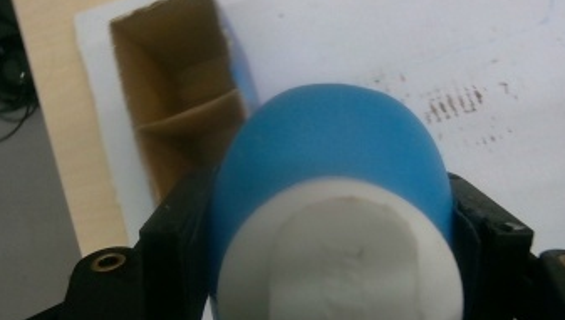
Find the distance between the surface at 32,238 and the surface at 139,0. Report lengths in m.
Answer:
The surface at 32,238 and the surface at 139,0 sit about 1.122 m from each other.
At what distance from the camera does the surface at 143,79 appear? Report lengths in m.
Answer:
The surface at 143,79 has a depth from the camera of 0.362 m.
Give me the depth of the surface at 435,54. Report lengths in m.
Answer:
Measured from the camera, the surface at 435,54 is 0.453 m away.
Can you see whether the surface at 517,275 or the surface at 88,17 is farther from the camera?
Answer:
Of the surface at 517,275 and the surface at 88,17, the one farther from the camera is the surface at 88,17.
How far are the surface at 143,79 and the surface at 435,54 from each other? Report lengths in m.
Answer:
The surface at 435,54 lies at a distance from the surface at 143,79 of about 0.344 m.
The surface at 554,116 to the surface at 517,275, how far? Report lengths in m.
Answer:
Taking depth into account, the surface at 554,116 and the surface at 517,275 are 0.462 m apart.
